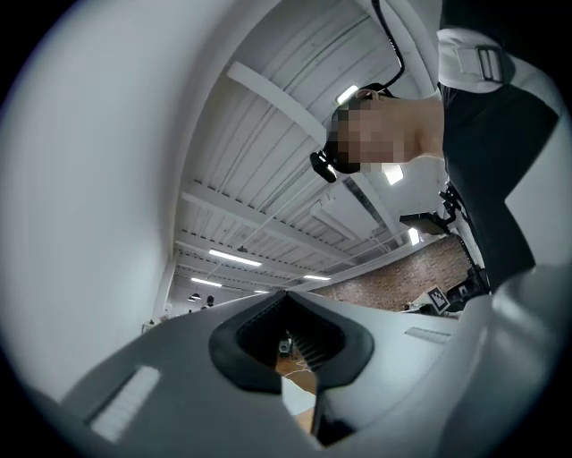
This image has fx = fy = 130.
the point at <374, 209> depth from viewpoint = 2495 millimetres.
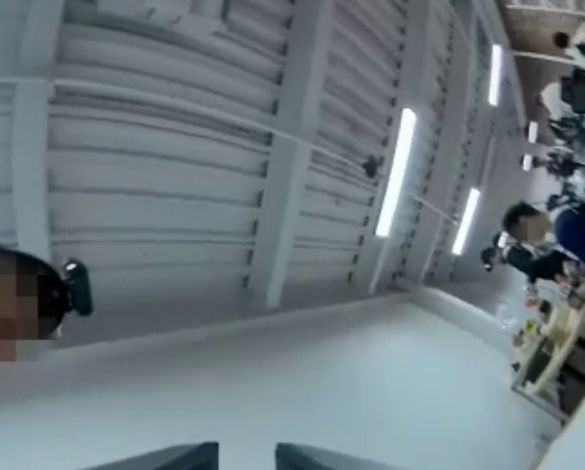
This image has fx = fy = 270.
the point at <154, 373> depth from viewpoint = 1254 millimetres.
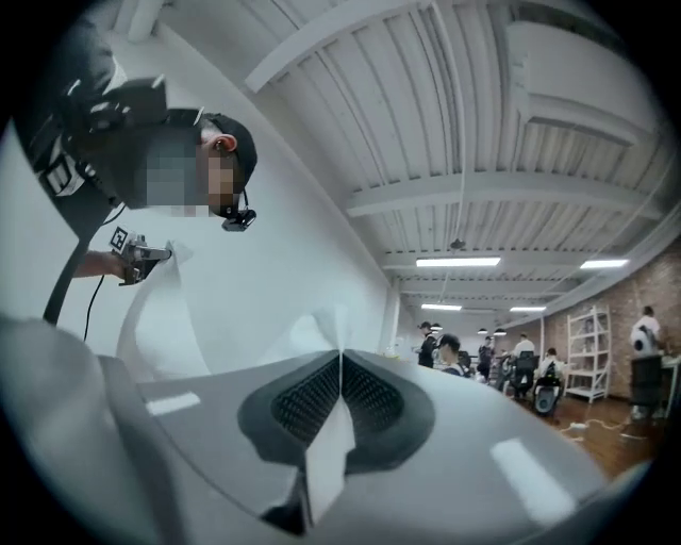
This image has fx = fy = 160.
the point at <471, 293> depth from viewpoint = 3461 millimetres.
